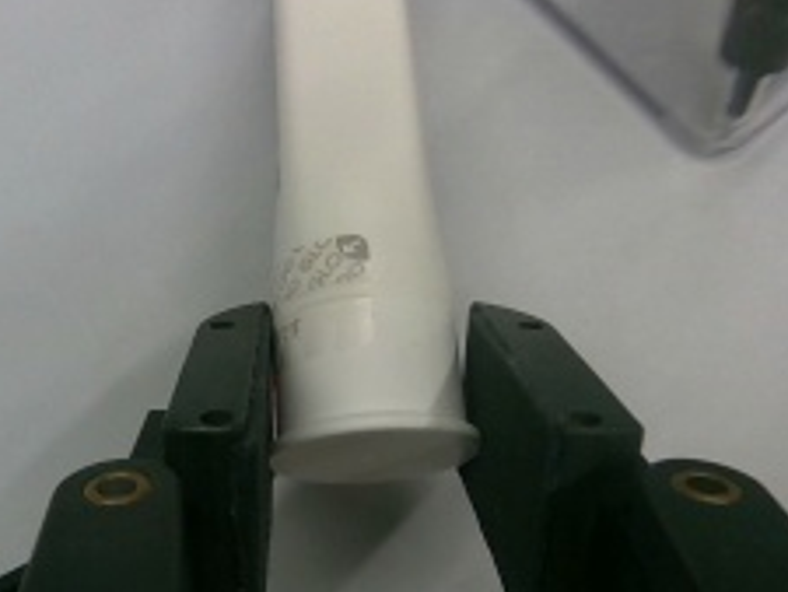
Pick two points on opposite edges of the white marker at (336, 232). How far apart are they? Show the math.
True span ≈ 2.1 cm
Endpoints: (276, 234), (438, 230)
Span in pixels = √((438 - 276)² + (234 - 230)²) = 162 px
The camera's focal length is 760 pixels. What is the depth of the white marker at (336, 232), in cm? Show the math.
Depth = focal length · true span / span in pixels = 760 · 2.1 / 162 = 9.9 cm
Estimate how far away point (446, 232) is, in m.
0.129
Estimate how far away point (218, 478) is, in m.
0.077
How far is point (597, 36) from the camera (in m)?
0.134
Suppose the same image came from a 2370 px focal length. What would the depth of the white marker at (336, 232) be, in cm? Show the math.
Depth = focal length · true span / span in pixels = 2370 · 2.1 / 162 = 30.7 cm
